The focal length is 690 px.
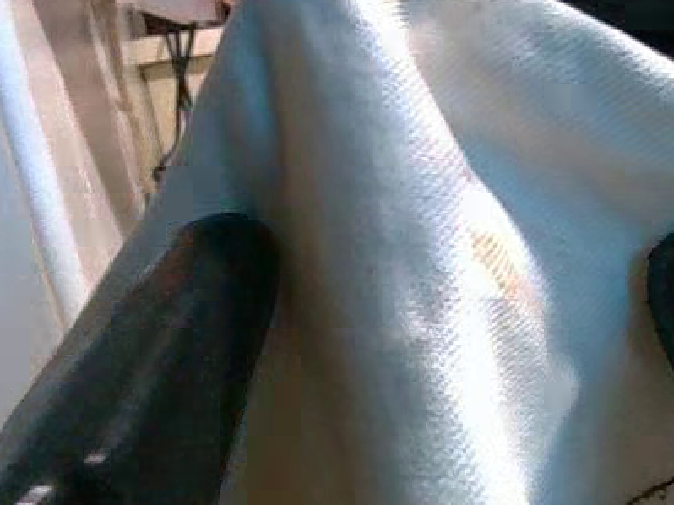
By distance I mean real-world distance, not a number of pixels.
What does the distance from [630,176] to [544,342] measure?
2.6cm

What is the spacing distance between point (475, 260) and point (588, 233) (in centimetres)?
2.1

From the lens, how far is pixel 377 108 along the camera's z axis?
82 mm

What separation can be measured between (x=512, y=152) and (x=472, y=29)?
0.018m

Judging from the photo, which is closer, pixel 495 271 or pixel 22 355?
pixel 495 271

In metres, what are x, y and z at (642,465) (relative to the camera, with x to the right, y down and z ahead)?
(0.043, 0.030, 0.095)

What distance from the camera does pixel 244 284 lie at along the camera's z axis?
3.46 inches

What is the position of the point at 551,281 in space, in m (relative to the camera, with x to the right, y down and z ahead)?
(0.030, 0.004, 0.093)

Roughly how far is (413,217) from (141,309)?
0.104ft

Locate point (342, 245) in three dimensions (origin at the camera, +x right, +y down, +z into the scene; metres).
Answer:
(0.001, -0.001, 0.084)

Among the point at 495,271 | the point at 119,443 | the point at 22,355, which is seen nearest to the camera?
the point at 119,443

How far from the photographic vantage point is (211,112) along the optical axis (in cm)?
9.8

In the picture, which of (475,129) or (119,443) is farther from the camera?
(475,129)

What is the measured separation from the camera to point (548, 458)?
90 mm

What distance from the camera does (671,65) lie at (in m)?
0.087

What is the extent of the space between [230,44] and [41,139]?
194 millimetres

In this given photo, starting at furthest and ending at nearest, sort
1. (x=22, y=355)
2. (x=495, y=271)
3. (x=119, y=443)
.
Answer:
(x=22, y=355) → (x=495, y=271) → (x=119, y=443)

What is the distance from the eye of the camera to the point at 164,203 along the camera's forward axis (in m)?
0.105

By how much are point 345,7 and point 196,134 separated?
1.21 inches

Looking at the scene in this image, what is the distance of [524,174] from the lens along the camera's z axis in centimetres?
9.2

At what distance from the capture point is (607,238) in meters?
0.094

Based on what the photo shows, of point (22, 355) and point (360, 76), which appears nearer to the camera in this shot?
point (360, 76)

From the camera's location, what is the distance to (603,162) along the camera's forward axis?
0.299ft
